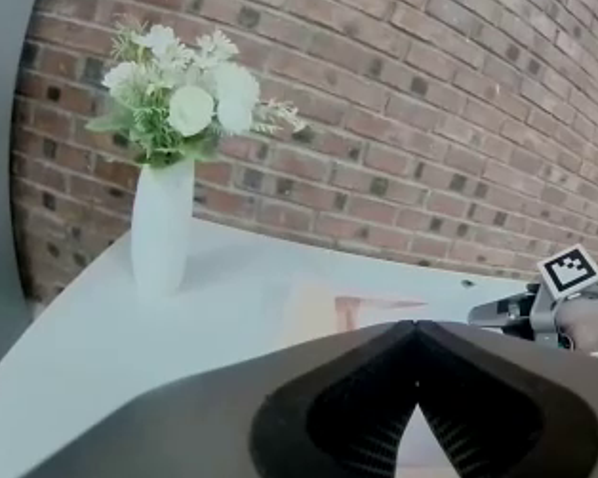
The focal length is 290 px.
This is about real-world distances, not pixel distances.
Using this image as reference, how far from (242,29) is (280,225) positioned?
1.324 feet

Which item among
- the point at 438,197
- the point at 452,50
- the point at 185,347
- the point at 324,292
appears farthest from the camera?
the point at 438,197

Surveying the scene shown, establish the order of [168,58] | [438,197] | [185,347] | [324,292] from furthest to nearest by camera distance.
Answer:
1. [438,197]
2. [324,292]
3. [185,347]
4. [168,58]

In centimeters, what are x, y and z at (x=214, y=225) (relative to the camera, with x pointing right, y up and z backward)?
(-17.7, 2.5, -63.7)

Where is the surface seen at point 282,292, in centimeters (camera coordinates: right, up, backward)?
(-2.8, -8.8, -50.6)

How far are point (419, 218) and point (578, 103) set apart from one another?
59.6cm

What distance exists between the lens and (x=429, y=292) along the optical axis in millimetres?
588

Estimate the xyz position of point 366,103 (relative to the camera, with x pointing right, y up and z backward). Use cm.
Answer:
(12.3, 27.3, -53.3)

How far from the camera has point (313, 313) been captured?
376 mm

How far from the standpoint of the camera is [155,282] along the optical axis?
40.9 cm

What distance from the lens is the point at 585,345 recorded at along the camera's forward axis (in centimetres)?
21.2

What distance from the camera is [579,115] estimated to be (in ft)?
1.640

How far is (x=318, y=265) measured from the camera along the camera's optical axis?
23.94 inches

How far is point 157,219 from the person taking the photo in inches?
14.45

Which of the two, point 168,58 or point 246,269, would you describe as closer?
point 168,58

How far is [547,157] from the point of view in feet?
1.854

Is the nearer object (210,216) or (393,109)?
(393,109)

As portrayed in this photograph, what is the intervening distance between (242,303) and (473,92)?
62.7cm

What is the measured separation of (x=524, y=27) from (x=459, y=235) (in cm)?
57.5

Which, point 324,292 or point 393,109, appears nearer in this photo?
point 324,292

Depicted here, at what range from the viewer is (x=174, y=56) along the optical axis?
0.775ft

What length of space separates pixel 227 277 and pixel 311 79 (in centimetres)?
38.9

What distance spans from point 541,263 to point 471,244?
441 mm
